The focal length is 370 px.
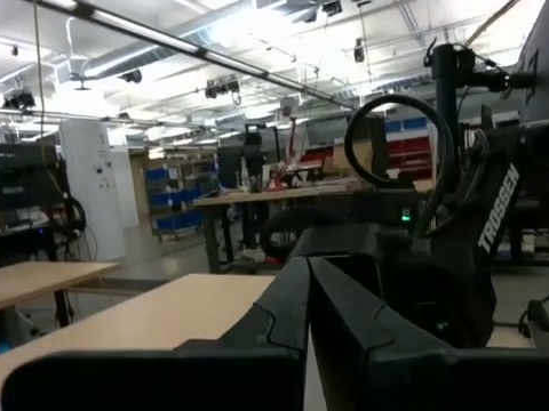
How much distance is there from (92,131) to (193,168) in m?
1.44

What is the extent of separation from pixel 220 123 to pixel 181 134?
0.60 metres

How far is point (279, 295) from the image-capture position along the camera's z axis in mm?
78

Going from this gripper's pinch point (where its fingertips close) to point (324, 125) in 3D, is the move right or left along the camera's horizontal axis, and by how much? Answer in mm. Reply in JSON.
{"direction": "right", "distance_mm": 667}

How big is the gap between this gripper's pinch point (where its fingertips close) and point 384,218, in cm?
13.8

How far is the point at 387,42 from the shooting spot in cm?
491.7

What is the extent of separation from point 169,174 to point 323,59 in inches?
105.78

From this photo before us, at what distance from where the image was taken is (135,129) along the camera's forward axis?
5.27 metres

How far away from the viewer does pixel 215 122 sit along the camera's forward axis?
5262 millimetres

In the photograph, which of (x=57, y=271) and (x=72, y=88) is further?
(x=72, y=88)

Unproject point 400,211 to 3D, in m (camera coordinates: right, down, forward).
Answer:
(0.080, 0.004, 0.235)

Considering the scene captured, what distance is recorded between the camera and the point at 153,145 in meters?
5.37

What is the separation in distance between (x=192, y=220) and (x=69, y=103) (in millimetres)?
2172

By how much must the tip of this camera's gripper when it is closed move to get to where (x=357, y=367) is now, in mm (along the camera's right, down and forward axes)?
(4, 8, -46)

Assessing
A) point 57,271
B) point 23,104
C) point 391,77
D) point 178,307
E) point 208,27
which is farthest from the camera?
point 391,77

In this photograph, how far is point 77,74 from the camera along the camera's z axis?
4119 mm

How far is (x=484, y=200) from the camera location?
1.069 feet

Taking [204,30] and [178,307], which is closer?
[178,307]

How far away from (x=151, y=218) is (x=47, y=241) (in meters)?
3.14

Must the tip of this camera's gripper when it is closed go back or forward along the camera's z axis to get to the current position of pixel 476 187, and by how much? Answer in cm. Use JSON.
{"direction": "forward", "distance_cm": 22.7}

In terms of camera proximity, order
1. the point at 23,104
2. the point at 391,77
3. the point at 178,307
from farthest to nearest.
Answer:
the point at 391,77
the point at 23,104
the point at 178,307

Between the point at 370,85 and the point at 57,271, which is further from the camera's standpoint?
the point at 370,85

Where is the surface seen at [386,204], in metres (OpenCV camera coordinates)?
(0.070, 0.000, 0.234)

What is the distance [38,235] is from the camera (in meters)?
2.28

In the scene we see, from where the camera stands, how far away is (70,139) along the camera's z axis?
4231 mm

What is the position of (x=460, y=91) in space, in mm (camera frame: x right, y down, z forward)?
(497, -304, 987)

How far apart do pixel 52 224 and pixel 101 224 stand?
231.0 cm
